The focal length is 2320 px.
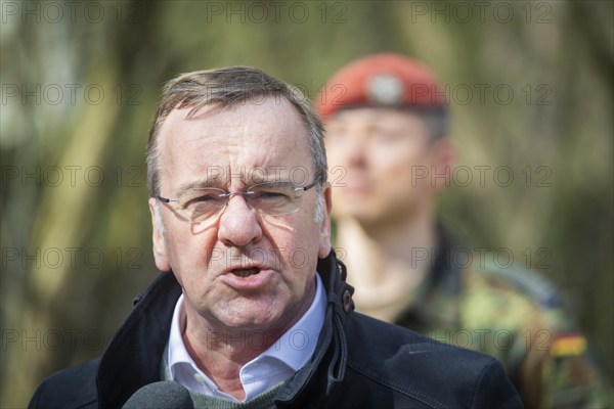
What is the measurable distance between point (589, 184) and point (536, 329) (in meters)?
11.1

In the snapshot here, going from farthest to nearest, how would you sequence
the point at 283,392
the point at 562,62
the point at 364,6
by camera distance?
the point at 364,6 > the point at 562,62 > the point at 283,392

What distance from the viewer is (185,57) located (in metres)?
17.5

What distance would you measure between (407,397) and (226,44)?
15399mm

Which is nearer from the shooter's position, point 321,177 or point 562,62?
point 321,177

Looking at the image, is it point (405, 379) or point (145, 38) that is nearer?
point (405, 379)

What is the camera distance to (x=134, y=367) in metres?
6.65

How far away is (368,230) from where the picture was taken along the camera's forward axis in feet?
38.0

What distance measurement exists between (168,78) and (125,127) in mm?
460

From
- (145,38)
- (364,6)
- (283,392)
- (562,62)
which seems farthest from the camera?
(364,6)

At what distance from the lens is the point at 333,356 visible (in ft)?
20.6

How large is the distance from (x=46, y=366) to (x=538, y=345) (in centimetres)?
598

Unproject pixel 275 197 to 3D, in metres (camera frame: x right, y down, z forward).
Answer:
(-0.09, -0.02, 6.36)

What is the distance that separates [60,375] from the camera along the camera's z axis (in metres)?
7.23

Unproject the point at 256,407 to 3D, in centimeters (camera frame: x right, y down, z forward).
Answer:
(-14, 56, 636)

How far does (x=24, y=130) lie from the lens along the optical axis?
17.4 meters

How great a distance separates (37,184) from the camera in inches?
682

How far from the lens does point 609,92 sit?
747 inches

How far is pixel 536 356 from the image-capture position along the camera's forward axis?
33.5 feet

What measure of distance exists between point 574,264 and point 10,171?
22.4ft

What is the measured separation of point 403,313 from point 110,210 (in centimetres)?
723

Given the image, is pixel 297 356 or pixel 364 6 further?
pixel 364 6

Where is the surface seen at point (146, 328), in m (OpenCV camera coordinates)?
(-0.47, 0.36, 6.82)
